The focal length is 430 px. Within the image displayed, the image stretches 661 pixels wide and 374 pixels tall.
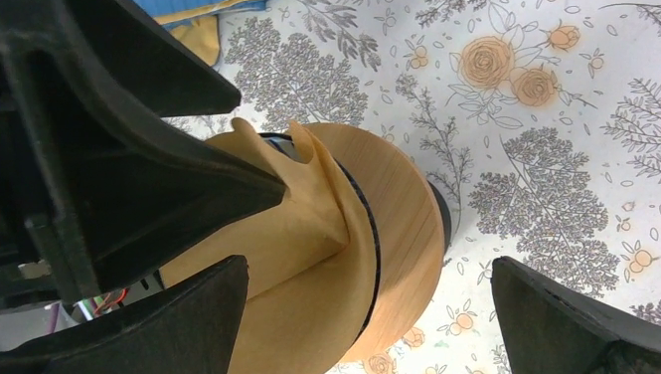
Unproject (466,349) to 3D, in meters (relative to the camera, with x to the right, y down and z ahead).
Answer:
(0.106, 0.126, 0.318)

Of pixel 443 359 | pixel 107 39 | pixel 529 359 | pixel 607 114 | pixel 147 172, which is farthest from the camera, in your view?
pixel 443 359

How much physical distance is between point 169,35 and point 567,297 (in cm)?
17.1

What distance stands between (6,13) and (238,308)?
95 millimetres

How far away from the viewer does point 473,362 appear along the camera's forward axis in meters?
0.316

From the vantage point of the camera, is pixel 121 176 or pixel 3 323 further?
pixel 3 323

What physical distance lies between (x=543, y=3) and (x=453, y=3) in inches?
2.56

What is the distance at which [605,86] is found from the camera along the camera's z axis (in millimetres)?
285

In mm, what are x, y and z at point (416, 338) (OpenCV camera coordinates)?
(70, 122, 335)

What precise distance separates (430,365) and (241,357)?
0.206m

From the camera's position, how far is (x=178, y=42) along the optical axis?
0.605 feet

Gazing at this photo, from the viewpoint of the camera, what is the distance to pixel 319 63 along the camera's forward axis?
14.87 inches

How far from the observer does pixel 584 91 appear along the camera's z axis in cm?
29.1

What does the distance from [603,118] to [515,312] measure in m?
0.232

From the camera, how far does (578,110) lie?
292 millimetres

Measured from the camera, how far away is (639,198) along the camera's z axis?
0.899 feet

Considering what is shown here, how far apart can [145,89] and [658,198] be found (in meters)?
0.312

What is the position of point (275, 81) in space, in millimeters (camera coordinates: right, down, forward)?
(-47, -94, 395)

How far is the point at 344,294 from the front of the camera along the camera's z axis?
161 millimetres

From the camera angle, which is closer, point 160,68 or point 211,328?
point 211,328

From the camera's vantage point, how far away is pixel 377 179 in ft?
0.663

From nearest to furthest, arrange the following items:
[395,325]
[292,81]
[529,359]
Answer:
[529,359], [395,325], [292,81]
